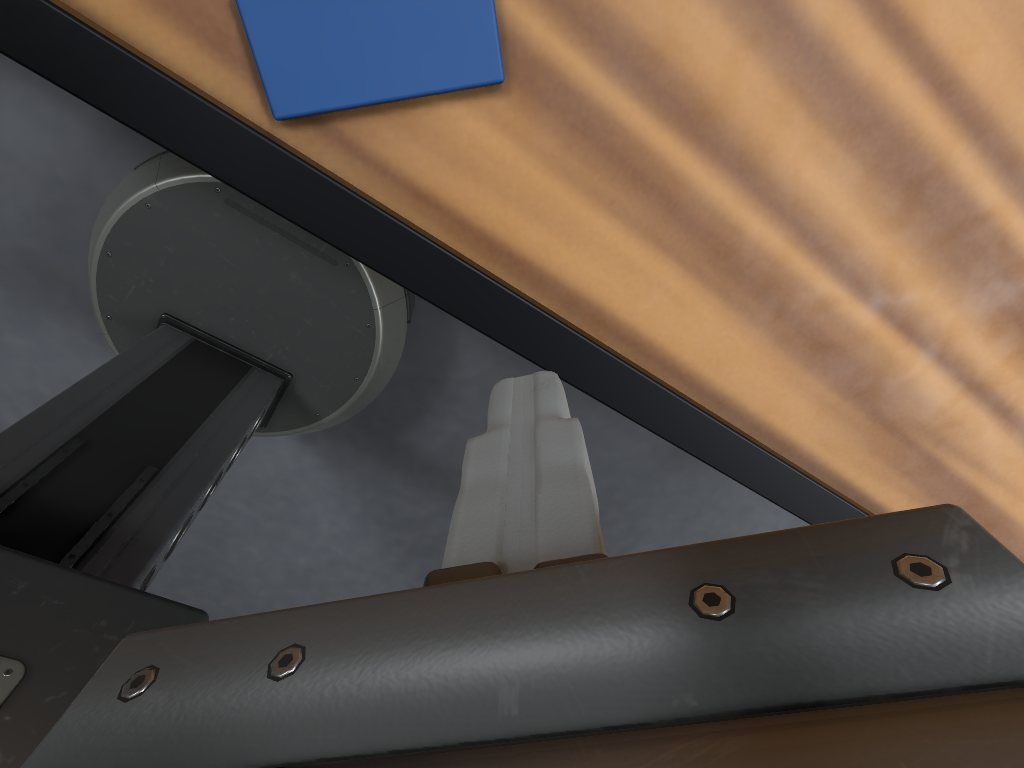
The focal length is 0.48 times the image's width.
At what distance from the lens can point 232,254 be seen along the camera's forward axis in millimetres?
840

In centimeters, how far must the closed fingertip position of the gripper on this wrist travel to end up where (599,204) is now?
16.5

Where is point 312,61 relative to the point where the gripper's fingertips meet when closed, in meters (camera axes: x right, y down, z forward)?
(-0.095, -0.151, 0.076)

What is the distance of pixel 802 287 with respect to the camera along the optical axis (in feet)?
1.003

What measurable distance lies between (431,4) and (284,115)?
0.083 m

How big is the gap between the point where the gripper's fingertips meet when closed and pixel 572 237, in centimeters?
15.8

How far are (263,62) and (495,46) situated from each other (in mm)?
104

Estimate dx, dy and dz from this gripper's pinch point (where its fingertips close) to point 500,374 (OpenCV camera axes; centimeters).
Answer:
(-3.4, -2.9, 111.0)

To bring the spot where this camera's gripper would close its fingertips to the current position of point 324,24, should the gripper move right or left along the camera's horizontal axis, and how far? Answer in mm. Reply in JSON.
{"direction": "left", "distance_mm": 88}

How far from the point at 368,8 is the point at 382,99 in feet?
0.114

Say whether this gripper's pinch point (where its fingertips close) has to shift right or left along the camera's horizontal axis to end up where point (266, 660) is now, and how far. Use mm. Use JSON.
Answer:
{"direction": "left", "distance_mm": 36}

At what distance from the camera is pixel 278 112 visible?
0.776 ft

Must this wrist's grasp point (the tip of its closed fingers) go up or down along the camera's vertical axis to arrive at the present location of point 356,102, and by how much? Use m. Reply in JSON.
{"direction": "up", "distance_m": 0.137}

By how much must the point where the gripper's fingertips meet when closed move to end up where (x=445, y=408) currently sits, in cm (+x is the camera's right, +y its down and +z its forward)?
(-17.5, 5.6, 114.1)

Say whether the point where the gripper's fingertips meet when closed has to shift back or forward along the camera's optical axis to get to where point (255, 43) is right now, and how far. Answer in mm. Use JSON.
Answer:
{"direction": "forward", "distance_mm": 71}

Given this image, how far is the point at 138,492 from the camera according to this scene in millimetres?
597

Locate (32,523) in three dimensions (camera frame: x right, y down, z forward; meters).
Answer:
(-0.477, 0.139, 0.507)

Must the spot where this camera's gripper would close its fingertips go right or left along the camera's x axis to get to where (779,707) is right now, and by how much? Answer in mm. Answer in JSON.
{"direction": "right", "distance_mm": 18}

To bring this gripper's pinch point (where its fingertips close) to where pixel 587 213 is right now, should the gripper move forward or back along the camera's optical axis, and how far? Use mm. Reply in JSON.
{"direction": "forward", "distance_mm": 124}

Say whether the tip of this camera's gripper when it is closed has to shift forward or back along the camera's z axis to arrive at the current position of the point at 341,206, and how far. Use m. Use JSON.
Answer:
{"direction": "forward", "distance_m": 0.097}
